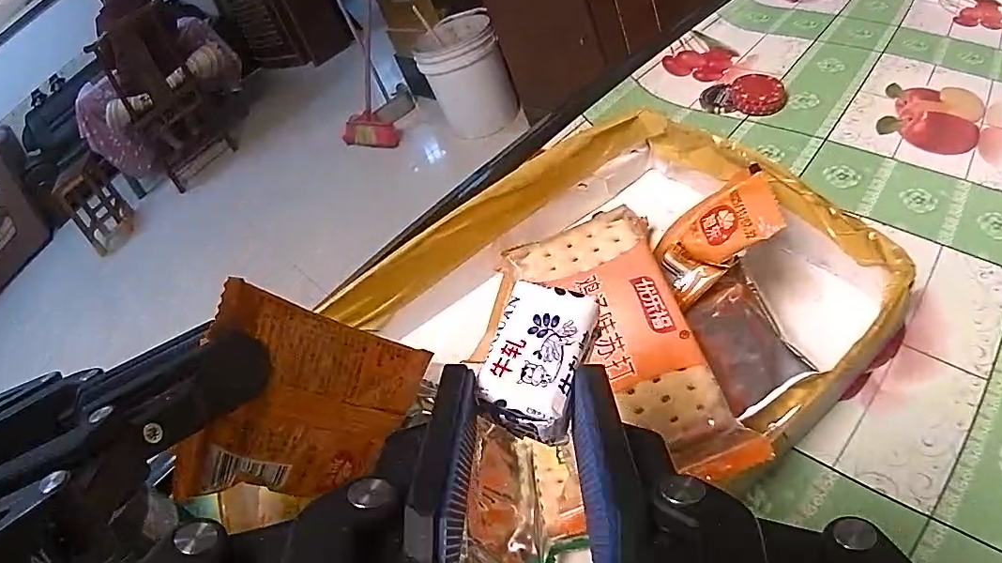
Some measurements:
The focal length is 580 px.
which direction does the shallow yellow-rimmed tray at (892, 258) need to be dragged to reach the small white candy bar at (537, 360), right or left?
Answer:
left
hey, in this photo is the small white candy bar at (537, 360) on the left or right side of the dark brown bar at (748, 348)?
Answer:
left
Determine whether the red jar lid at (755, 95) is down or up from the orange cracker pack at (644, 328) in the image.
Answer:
up
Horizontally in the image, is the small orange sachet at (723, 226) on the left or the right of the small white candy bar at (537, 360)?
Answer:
right
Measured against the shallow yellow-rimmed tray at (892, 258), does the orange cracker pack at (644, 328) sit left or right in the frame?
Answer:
left
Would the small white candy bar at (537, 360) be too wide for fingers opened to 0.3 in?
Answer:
Yes
